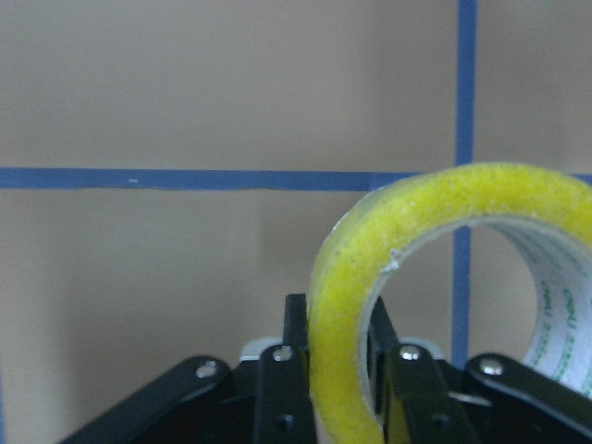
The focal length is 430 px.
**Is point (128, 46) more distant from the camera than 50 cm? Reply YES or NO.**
NO

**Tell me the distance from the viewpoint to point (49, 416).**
Measured from the camera, point (49, 416) is 20.7 cm away.

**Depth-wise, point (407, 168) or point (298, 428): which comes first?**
Checking point (407, 168) against point (298, 428), the one with less depth is point (298, 428).

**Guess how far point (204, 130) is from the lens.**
Measured from the camera, point (204, 130) is 20.5 cm away.

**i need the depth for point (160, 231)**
From the lens, point (160, 231) is about 20.6 cm away.

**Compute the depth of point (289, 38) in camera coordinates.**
Point (289, 38) is at a depth of 20.5 cm.

